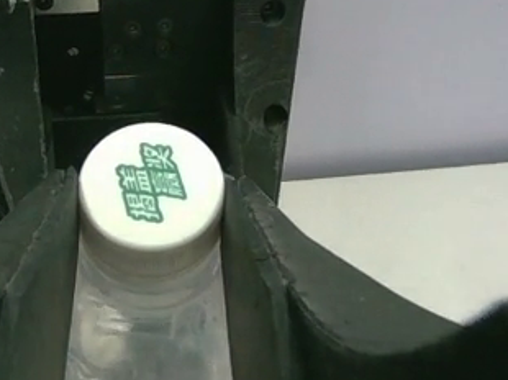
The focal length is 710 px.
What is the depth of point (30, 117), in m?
0.209
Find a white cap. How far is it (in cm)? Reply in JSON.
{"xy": [151, 184], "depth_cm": 13.7}
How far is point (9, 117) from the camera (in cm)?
20.8
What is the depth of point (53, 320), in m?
0.111
